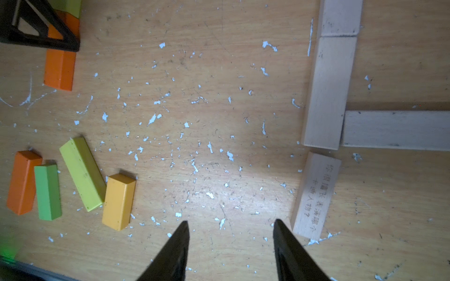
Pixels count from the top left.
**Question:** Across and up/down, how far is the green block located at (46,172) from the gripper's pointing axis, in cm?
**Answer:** Left 25.6 centimetres; down 4.9 centimetres.

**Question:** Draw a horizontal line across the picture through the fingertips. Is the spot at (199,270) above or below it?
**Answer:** Below.

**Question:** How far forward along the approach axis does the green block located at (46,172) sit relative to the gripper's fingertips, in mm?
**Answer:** 114 millimetres.

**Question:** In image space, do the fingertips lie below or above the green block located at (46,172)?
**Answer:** Below.

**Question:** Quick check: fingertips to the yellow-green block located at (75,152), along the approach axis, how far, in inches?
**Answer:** 4.4 inches.

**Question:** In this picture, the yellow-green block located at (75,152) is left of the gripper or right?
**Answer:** Left.

